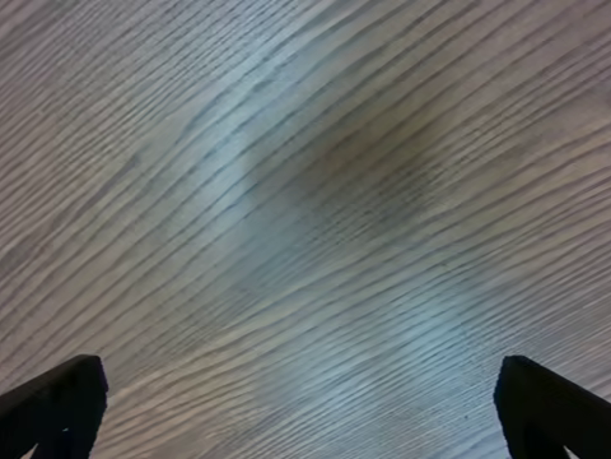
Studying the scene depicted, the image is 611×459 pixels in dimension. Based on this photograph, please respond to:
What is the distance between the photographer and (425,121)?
9.04 inches

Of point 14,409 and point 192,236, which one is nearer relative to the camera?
point 14,409

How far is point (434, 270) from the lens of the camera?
256mm

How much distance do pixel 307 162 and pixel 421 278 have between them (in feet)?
0.330

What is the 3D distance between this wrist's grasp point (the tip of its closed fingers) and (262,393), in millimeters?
208

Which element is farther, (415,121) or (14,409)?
(415,121)

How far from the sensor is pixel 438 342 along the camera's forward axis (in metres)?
0.270

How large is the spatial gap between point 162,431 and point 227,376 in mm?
70

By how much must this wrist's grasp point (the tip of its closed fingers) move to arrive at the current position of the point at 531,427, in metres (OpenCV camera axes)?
(0.048, 0.005, -0.012)

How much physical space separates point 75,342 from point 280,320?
0.142 m

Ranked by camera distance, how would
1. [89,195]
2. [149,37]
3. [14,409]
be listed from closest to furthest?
[14,409]
[149,37]
[89,195]

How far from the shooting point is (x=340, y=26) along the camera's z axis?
21.6 centimetres

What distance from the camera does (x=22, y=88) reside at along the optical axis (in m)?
0.228

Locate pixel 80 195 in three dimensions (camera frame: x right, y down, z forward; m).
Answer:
(-0.136, -0.020, 0.246)

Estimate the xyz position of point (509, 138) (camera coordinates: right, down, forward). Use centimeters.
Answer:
(11.4, -5.1, 23.2)

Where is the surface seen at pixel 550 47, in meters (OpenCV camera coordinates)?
(0.128, -0.095, 0.218)

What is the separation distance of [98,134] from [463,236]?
8.77 inches

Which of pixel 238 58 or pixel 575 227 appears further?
pixel 575 227

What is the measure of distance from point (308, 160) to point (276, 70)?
2.02 inches

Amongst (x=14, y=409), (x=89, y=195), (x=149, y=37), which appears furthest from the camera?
(x=89, y=195)

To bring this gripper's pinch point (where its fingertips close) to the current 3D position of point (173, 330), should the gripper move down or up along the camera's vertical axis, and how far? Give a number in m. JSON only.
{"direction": "down", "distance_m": 0.033}

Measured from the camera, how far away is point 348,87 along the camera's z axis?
0.738ft

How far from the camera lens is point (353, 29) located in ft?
0.710

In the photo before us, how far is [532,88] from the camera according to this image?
0.734 feet

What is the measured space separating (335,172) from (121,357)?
0.192m

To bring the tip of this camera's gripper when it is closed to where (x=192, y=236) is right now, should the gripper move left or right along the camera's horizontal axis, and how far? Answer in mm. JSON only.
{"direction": "left", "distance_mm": 66}

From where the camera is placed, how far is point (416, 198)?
243mm
